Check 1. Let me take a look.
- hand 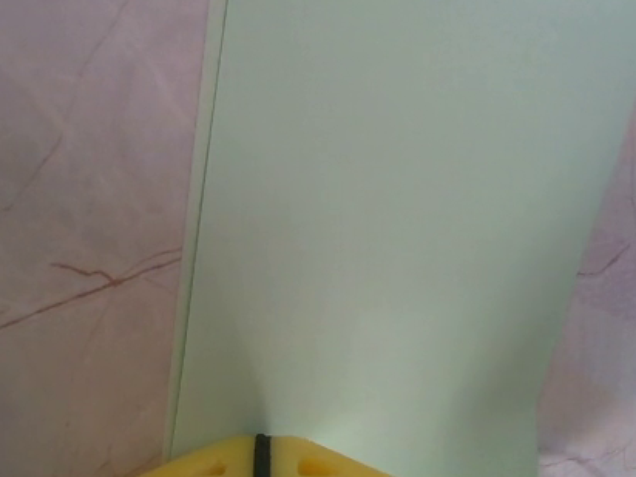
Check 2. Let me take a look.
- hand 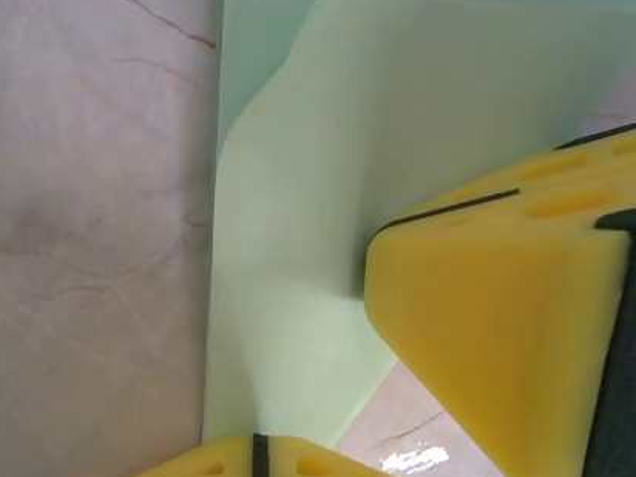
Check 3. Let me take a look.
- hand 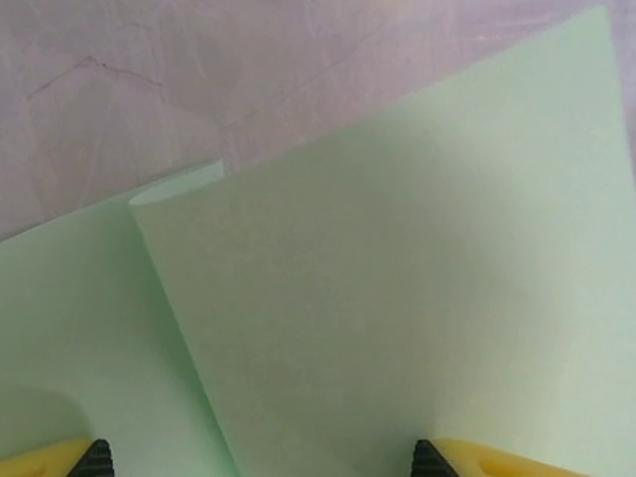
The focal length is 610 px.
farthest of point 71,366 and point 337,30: point 337,30
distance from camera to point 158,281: 98 millimeters
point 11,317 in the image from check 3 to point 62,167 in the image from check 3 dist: 22 millimeters
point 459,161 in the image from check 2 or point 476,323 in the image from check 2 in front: point 476,323 in the image from check 2
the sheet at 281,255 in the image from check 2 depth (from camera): 85 millimeters
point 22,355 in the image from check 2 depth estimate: 68 millimeters
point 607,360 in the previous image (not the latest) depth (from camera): 65 millimeters
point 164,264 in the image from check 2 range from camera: 76 millimeters
